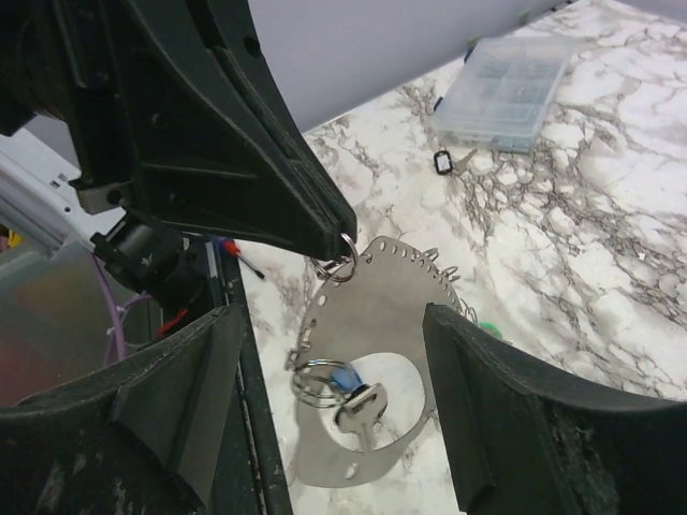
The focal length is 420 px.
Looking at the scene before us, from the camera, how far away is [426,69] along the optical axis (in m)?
0.76

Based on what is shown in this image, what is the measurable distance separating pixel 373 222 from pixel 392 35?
37.1 centimetres

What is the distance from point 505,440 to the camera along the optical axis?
7.3 centimetres

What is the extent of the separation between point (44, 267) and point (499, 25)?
91.2 centimetres

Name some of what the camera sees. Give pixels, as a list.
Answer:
- keyring [353,259]
- keys [360,406]

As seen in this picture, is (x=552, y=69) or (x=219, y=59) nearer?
(x=219, y=59)

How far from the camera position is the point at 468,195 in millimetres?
518

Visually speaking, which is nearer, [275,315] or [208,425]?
[208,425]

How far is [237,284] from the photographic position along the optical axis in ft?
1.82

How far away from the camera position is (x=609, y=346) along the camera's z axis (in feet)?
1.20

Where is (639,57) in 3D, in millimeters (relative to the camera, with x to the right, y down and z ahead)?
(402, -280, 572)

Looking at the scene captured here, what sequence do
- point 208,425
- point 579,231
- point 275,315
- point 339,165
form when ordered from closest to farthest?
point 208,425 → point 579,231 → point 275,315 → point 339,165

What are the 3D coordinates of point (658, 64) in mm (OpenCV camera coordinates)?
(414, -260, 552)

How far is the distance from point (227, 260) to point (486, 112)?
40.2 cm

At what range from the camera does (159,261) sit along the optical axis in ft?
1.55

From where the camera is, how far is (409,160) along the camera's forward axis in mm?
590

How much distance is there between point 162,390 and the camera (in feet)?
0.29

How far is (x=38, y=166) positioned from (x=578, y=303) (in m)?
0.54
